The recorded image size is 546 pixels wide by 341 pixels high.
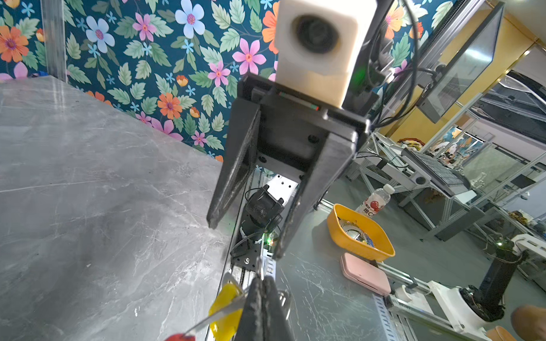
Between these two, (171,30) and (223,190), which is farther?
(171,30)

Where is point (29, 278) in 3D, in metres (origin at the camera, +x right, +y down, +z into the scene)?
(-0.366, 0.153, 0.277)

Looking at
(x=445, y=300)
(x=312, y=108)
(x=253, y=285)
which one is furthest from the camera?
(x=445, y=300)

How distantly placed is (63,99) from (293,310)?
0.840m

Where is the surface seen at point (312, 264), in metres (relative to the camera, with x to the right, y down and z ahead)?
(0.114, 0.257, 0.577)

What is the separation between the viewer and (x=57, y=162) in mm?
422

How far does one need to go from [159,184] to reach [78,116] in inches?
12.26

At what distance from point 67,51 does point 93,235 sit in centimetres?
64.8

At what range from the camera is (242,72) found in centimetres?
64.1

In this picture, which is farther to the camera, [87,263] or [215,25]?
[215,25]

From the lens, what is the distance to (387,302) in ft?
1.992

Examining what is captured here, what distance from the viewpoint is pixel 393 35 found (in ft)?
1.874

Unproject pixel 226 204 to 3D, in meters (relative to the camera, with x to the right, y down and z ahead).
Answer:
(-0.033, 0.023, 0.138)

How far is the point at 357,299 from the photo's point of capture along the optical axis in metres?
0.565

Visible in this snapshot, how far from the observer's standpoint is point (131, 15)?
0.580 metres

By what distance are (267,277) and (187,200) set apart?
19.55 inches

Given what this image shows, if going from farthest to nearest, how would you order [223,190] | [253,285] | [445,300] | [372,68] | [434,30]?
[445,300] > [434,30] > [372,68] > [223,190] > [253,285]

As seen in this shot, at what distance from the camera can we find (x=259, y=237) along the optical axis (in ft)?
1.672

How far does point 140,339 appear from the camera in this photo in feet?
0.962

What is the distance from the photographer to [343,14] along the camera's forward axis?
84 millimetres

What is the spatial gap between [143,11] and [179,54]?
134 millimetres

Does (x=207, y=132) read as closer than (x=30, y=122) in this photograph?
No

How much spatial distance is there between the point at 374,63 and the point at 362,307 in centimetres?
58.8
